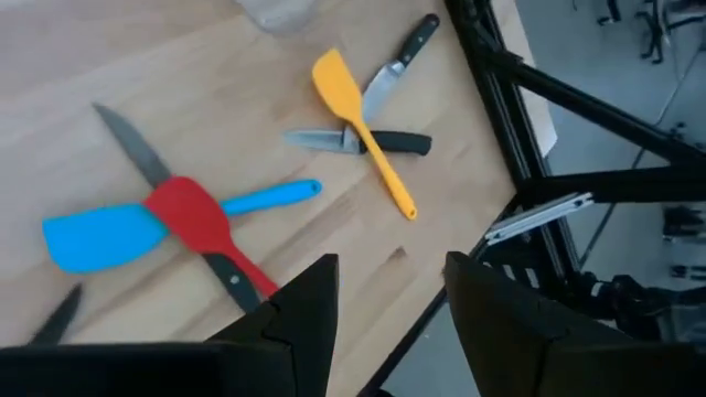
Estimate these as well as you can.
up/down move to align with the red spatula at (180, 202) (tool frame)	down 3.3cm
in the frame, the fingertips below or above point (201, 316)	above
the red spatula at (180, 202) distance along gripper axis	14.7cm
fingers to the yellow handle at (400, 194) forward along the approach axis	28.3cm
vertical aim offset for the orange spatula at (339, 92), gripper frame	up 3.8cm
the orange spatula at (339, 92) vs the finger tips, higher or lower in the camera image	higher
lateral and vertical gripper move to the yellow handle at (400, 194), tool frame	right 3.9cm, then down 7.3cm
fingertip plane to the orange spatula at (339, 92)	25.9cm
